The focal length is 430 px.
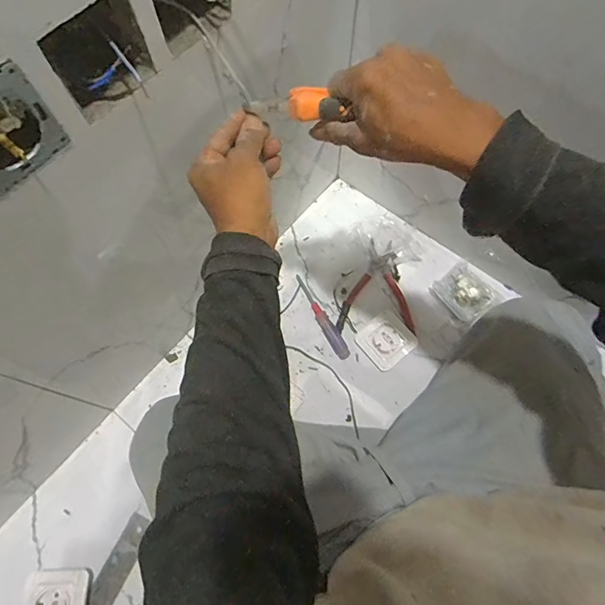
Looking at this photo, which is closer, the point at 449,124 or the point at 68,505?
the point at 449,124

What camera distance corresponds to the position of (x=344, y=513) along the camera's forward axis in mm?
496

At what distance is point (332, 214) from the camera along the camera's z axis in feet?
2.76

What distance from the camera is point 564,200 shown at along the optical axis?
31.5 cm

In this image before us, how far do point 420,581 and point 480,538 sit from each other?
0.231 feet

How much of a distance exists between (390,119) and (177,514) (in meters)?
0.33

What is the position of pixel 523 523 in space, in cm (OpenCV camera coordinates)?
(17.6, 17.6, 34.4)

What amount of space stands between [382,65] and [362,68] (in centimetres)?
1.7

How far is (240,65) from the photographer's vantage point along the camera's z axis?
1.439 ft

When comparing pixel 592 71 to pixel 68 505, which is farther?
pixel 68 505

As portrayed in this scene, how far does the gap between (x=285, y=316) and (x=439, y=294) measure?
0.895ft

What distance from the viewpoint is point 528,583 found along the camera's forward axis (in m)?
0.28

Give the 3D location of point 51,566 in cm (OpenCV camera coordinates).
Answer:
(-37.2, 39.0, 63.9)

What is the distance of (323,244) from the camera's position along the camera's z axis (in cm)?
81.2

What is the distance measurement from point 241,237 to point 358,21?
1.211 feet

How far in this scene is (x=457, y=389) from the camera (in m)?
0.60

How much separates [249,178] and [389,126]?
123 millimetres

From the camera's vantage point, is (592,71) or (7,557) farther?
(7,557)

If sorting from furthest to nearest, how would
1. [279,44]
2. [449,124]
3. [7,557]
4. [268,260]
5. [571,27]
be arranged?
[7,557] → [279,44] → [571,27] → [268,260] → [449,124]

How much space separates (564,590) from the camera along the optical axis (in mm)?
257

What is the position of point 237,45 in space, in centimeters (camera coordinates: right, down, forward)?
(-6.2, -24.8, 41.7)

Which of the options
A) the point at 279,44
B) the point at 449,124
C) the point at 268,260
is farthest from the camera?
the point at 279,44

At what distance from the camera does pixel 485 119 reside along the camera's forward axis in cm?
32.5
